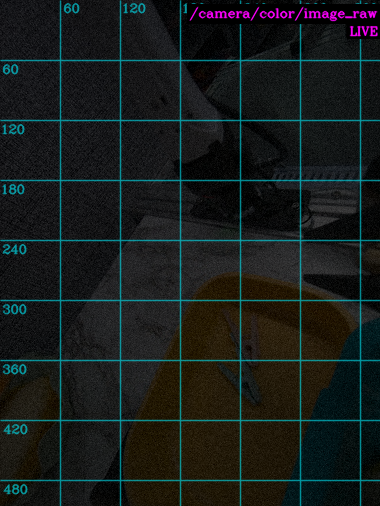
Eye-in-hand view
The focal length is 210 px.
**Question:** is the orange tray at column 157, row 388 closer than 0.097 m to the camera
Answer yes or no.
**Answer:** no

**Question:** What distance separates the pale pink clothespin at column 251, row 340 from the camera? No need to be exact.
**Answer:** Its depth is about 0.24 m.

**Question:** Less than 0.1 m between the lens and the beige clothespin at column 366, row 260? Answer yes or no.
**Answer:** yes

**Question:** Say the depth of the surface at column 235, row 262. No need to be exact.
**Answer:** Looks like 0.33 m.

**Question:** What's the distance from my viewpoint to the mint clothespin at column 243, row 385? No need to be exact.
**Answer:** Its depth is about 0.23 m.

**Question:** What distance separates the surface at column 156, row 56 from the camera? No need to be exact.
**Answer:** I'd say 0.19 m.

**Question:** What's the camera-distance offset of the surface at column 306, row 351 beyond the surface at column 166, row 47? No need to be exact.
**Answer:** Looks like 0.03 m.

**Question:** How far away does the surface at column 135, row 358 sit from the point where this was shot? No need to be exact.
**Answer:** That's 0.33 m.

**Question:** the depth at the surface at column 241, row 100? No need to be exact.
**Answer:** 0.57 m from the camera.

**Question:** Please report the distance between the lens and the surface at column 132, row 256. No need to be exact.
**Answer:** 0.47 m.

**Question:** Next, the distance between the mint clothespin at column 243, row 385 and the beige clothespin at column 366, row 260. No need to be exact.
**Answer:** 0.22 m or so.

